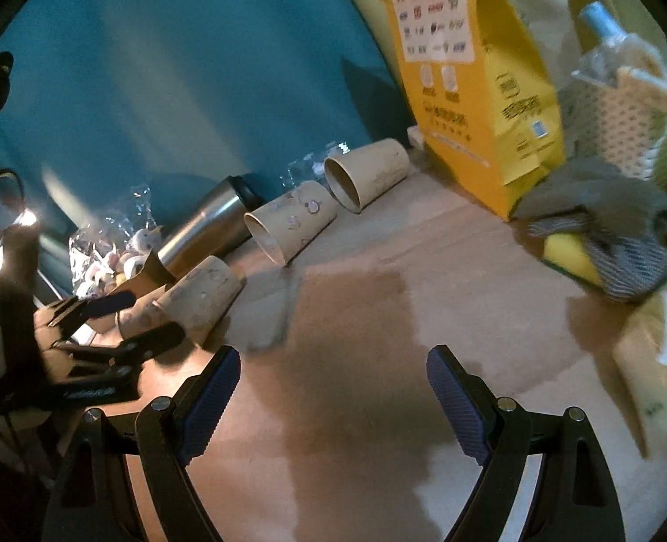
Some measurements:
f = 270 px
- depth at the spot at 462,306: 0.176 m
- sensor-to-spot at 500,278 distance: 0.175 m
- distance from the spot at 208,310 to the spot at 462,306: 0.227 m
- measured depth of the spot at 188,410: 0.069 m
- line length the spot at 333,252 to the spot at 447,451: 0.208 m
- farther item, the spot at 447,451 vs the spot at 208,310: the spot at 208,310
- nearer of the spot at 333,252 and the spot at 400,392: the spot at 400,392
